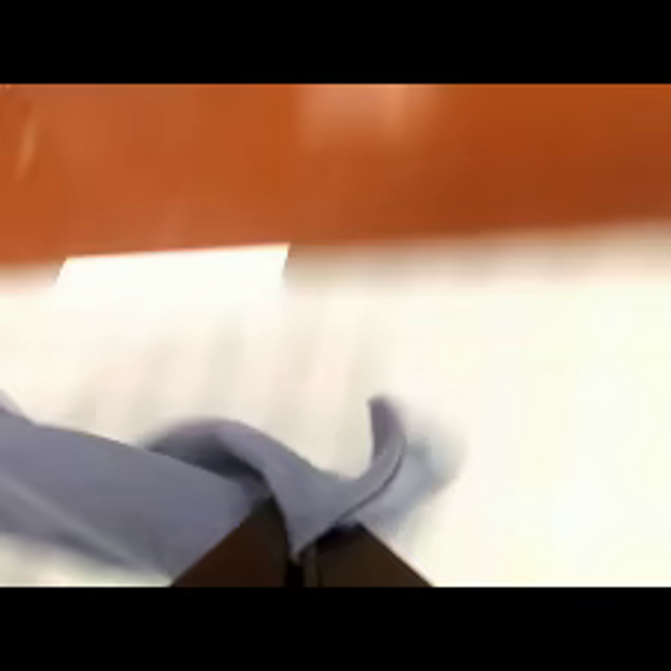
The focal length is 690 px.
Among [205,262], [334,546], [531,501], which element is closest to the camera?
[334,546]

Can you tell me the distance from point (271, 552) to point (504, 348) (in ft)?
1.657

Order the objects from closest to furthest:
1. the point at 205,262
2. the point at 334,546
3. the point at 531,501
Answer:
the point at 334,546
the point at 531,501
the point at 205,262

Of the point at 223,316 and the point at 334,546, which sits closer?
the point at 334,546

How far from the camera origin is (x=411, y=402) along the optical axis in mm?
627

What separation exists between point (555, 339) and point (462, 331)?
0.262 ft

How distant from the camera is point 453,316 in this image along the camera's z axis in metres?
0.636

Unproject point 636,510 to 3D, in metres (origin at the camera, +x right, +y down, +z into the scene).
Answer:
(0.268, 0.107, 0.535)

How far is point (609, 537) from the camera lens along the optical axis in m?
0.537

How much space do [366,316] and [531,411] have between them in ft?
0.590

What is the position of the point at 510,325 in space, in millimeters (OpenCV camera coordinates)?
(196, -43, 613)

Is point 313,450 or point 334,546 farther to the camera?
point 313,450

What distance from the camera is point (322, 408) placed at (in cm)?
66.0

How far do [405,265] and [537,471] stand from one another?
23.5cm

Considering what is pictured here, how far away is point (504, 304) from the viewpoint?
0.621 meters

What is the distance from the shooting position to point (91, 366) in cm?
78.5

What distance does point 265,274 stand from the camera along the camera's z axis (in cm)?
73.3

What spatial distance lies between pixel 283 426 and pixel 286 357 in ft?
0.235

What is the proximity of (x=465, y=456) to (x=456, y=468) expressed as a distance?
14 mm

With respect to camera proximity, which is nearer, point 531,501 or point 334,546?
point 334,546

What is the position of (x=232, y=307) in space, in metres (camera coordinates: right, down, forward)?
(-0.064, -0.071, 0.737)

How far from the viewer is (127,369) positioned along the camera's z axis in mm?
764

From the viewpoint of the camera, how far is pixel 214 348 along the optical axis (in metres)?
0.729
